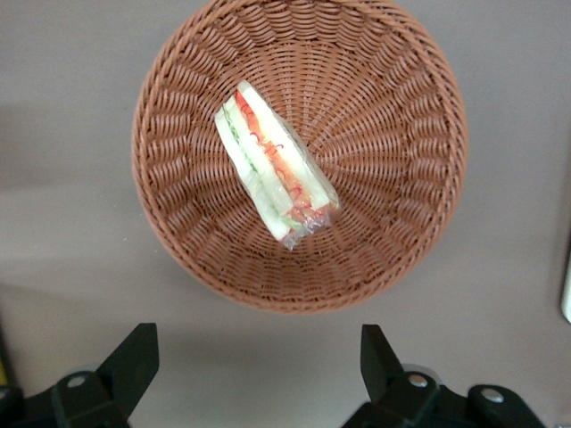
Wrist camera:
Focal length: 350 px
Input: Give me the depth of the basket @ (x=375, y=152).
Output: It's roughly 338 millimetres from the lens.
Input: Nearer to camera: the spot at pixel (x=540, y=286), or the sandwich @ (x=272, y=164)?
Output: The sandwich @ (x=272, y=164).
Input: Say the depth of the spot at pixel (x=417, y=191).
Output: Looks like 332 millimetres.
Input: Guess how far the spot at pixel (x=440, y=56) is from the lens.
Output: I'd estimate 274 millimetres.
